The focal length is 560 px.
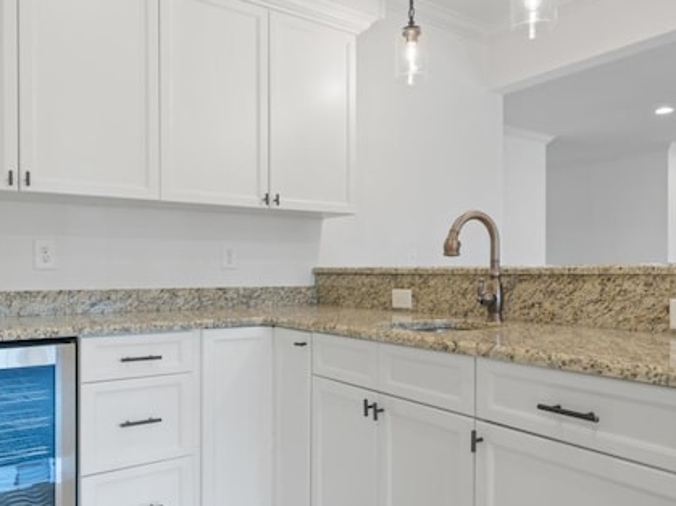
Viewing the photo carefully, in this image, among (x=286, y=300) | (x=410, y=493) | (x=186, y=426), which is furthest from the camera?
(x=286, y=300)

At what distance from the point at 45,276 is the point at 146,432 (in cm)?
84

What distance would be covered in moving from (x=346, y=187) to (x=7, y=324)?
5.01 ft

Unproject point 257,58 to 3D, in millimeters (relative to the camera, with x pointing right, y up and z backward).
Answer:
(-347, 837, -2508)

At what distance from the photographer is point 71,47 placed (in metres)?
2.11

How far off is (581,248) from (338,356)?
6461mm

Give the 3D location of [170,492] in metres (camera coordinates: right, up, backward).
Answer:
(-0.60, -0.86, -1.99)

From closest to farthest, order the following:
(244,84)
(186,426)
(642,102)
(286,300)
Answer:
(186,426), (244,84), (286,300), (642,102)

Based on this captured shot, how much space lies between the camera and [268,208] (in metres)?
2.56

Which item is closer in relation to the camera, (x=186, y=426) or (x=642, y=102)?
(x=186, y=426)

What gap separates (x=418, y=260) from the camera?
3.45 m

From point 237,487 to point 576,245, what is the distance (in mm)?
6521

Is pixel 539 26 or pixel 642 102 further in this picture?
pixel 642 102

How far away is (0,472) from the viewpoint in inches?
67.4

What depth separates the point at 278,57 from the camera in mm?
2558

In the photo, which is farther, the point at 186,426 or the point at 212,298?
the point at 212,298

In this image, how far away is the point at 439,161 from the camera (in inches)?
141

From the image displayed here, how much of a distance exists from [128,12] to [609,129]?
5056 mm

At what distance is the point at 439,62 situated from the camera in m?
3.56

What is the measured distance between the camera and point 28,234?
2.32 metres

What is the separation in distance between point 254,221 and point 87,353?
3.94 feet

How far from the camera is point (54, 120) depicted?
2066 millimetres

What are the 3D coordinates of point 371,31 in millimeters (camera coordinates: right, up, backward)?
(195, 1246, -3258)
